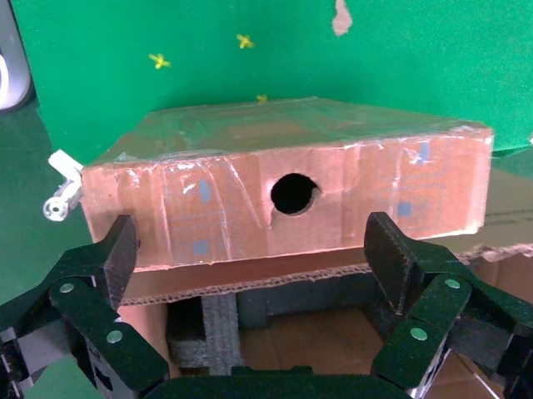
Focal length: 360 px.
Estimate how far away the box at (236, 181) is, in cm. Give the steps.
True size ≈ 17.1 cm
Opposite edges: (83, 198), (491, 153)
Apparent size = sqrt((491 - 83)^2 + (198 - 153)^2) = 410 px
Depth = focal length * true size / apparent size = 360 * 17.1 / 410 = 15.0 cm
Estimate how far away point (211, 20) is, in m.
0.340
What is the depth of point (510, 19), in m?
0.347
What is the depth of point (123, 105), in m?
0.368
